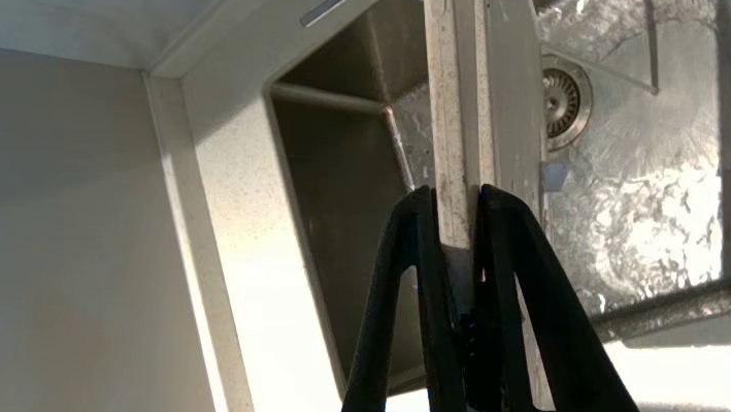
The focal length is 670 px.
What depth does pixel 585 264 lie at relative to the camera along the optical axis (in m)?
0.780

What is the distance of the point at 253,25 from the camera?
0.898m

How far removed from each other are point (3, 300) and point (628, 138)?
2.521ft

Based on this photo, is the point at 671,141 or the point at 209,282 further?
the point at 209,282

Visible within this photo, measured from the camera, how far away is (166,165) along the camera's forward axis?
101.2 cm

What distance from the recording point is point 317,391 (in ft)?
2.800

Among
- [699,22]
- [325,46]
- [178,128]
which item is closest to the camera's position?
[699,22]

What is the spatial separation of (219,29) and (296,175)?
217mm

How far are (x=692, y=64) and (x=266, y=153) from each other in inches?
21.43

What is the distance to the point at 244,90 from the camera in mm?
961

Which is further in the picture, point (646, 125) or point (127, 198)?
point (127, 198)

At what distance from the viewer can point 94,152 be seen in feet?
3.107

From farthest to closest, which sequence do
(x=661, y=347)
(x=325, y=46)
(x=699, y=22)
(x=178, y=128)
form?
(x=178, y=128), (x=325, y=46), (x=699, y=22), (x=661, y=347)

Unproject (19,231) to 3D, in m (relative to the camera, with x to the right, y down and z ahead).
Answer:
(-0.429, 0.032, 0.842)

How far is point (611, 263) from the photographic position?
76.0cm

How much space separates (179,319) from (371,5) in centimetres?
50.9

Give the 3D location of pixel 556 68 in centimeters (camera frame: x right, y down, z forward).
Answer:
(24.5, -17.5, 84.6)

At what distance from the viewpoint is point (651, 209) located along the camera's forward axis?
739 millimetres

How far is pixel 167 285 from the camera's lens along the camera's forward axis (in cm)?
95.9

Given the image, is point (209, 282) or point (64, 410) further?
point (209, 282)

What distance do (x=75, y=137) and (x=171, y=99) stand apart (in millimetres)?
157

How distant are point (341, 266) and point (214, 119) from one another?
306 mm

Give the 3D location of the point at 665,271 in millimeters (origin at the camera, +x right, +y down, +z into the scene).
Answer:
(326, 70, 704)
